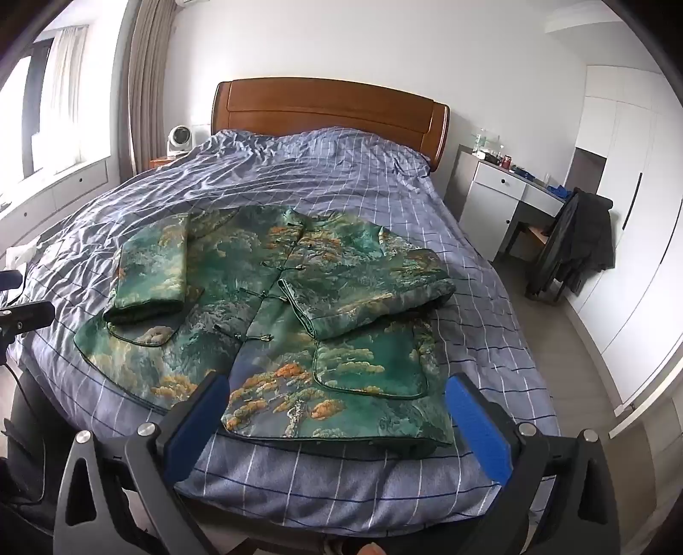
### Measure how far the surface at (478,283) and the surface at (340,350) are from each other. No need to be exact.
Best guess: 43 centimeters.

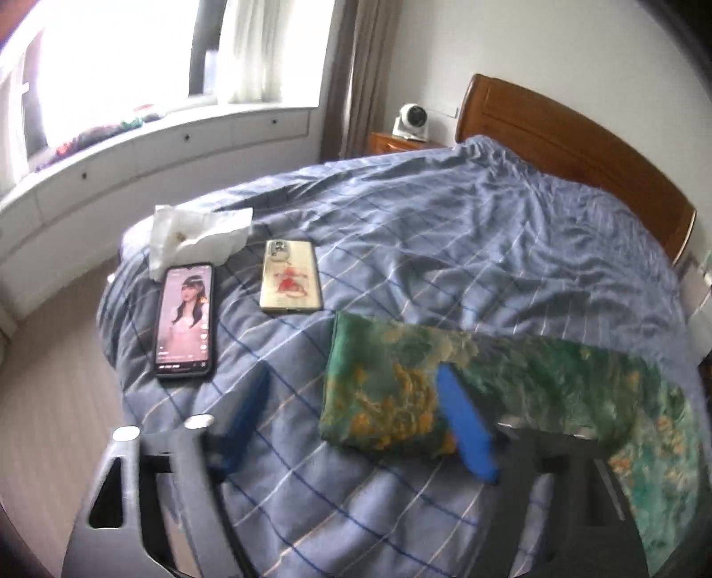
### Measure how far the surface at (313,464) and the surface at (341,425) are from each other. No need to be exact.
Best guess: 5 centimeters.

